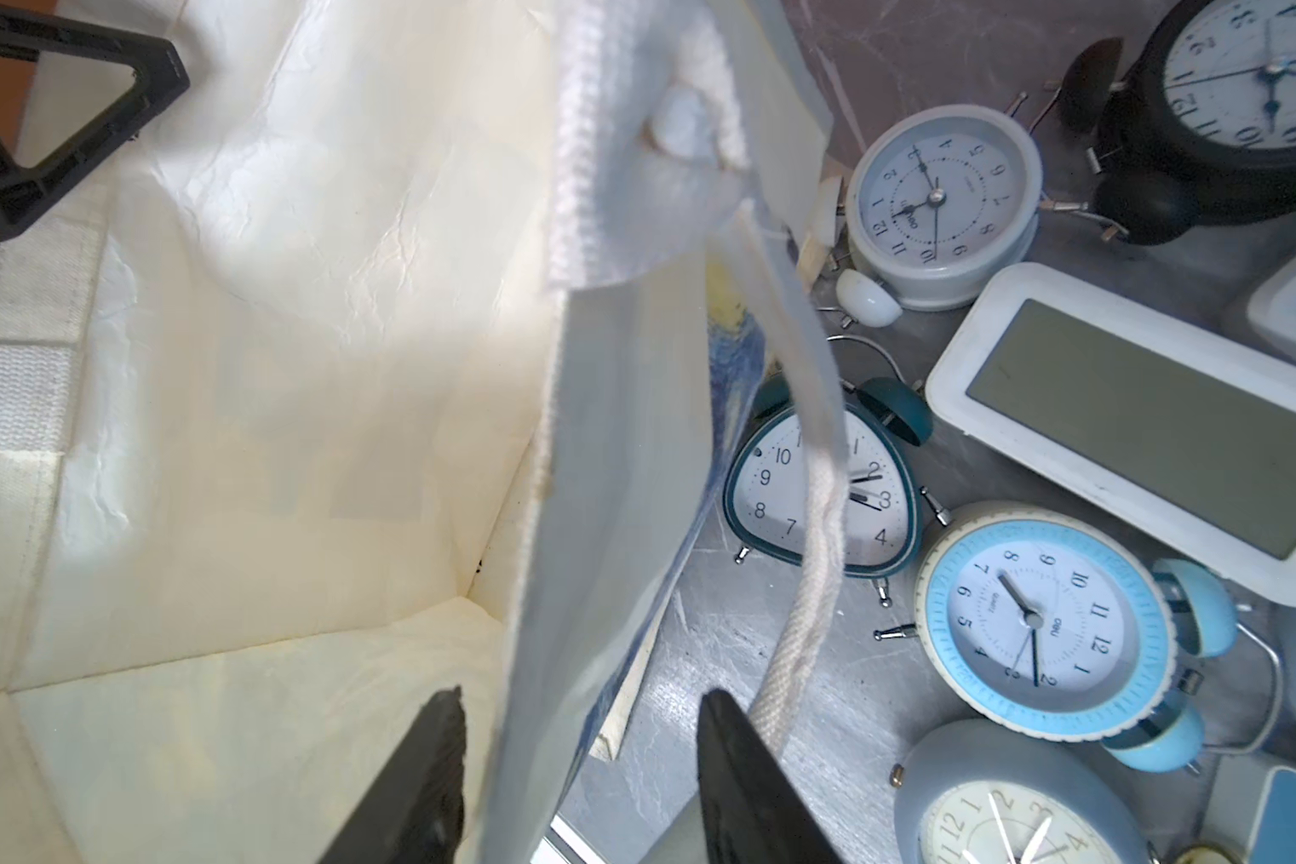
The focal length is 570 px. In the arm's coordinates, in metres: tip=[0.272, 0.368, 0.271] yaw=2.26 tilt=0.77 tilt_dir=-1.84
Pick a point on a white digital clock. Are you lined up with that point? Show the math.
White digital clock: pixel (1161, 420)
Going straight down, the gripper lands at: (585, 723)
Error right in the image ≈ 0.136 m
Error up in the image ≈ 0.061 m
Image right, in the arm's axes = (cos(yaw), sin(yaw)) = (cos(2.26), sin(2.26)) = (-0.636, 0.772)
Image up, in the arm's axes = (-sin(yaw), cos(yaw)) = (-0.772, -0.636)
Move = error right × image right + error up × image up = 0.136 × (-0.636, 0.772) + 0.061 × (-0.772, -0.636) = (-0.134, 0.066) m
Target = tip + move = (0.272, 0.368) + (-0.134, 0.066) = (0.138, 0.434) m
Length of the move = √((-0.134)² + 0.066²) = 0.149 m
Lined up (within 0.02 m)? 0.149 ≥ 0.02, so no
